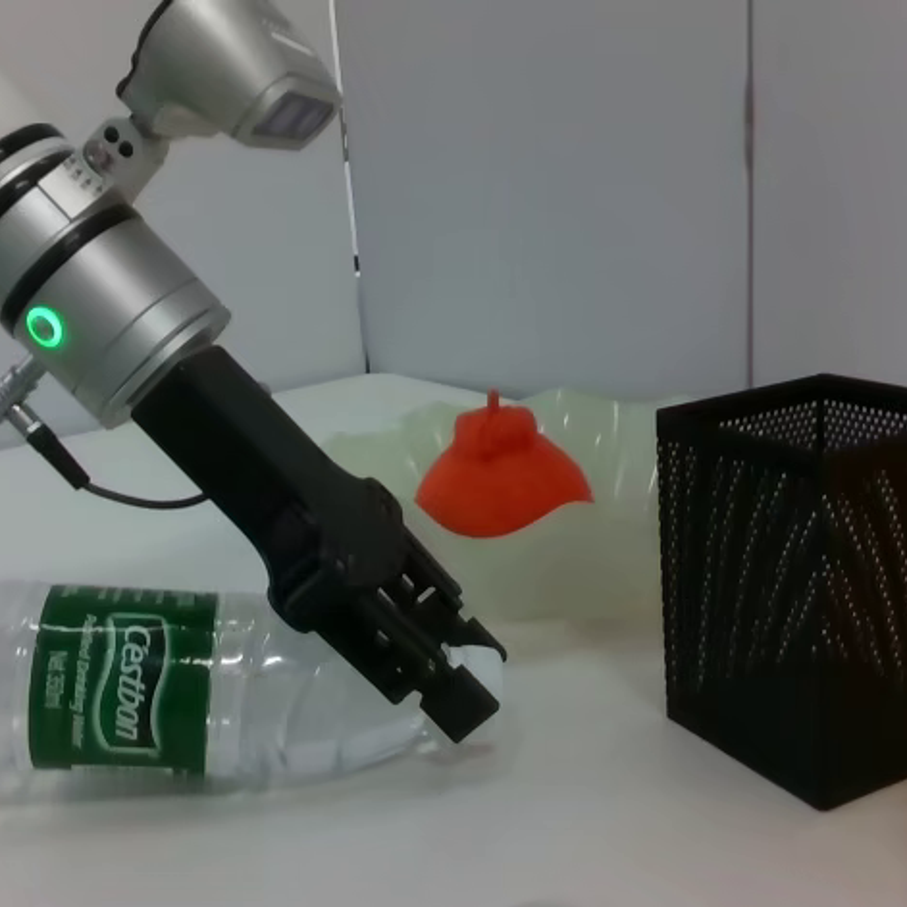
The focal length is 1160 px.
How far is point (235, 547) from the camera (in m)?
0.624
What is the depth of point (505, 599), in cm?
48.3
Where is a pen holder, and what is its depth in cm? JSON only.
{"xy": [813, 492], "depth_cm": 31.9}
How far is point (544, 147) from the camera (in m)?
0.805
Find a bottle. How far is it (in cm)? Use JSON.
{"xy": [64, 678], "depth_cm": 36.7}
